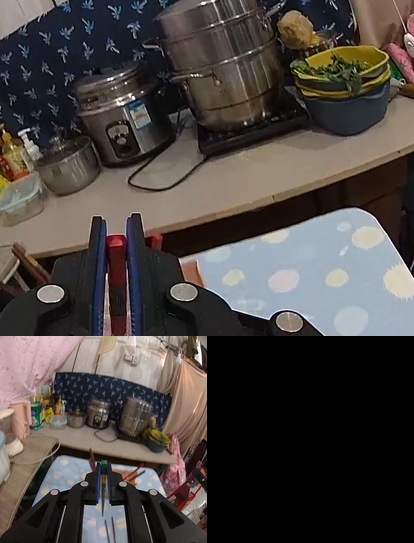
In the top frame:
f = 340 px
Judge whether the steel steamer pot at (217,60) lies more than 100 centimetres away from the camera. Nope
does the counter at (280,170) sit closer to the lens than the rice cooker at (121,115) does Yep
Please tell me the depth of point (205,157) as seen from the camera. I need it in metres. 0.848 metres from the camera.
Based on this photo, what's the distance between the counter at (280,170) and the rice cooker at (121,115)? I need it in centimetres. I'd say 44.1 centimetres.
